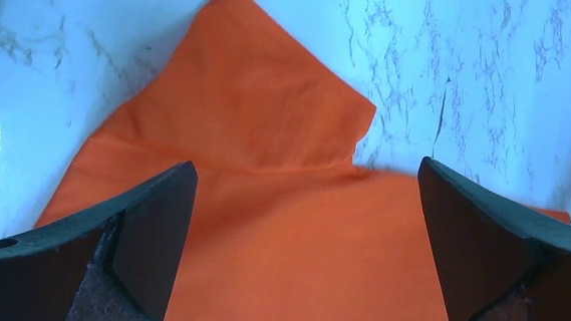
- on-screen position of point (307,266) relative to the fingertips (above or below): below
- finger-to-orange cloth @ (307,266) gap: 18.6 cm
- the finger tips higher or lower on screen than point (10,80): lower
